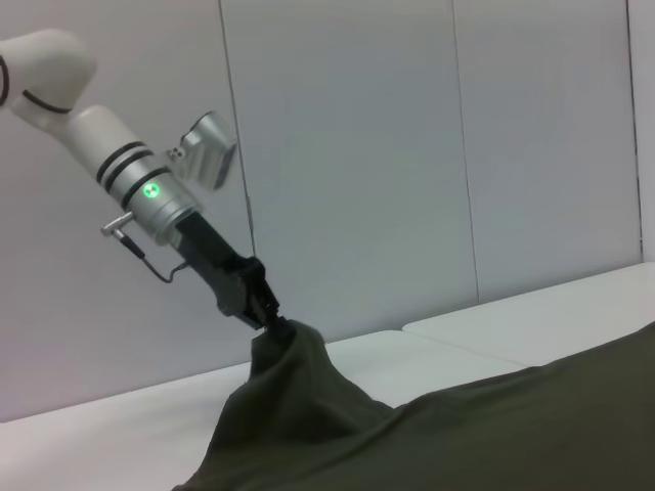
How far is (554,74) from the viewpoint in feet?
3.587

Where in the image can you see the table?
[124,431]

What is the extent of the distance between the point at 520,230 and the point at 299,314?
445 mm

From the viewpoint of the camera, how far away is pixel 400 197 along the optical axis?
97.9cm

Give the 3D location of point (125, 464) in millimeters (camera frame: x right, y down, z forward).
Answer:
(-194, 203, 583)

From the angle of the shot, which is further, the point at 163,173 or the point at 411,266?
the point at 411,266

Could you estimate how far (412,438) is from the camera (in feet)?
1.752

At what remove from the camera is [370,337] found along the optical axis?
37.12 inches

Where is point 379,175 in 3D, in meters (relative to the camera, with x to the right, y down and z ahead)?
(0.071, -0.111, 0.957)

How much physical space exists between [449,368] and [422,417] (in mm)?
193

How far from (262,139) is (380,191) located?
0.679ft

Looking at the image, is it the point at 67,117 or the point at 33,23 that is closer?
the point at 67,117

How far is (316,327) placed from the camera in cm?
92.6

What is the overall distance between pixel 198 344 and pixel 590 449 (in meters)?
0.525

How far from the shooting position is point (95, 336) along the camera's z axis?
0.788m

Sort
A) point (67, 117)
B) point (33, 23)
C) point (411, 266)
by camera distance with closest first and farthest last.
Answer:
point (67, 117)
point (33, 23)
point (411, 266)

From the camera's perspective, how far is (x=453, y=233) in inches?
40.77

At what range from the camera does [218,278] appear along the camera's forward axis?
0.598 meters
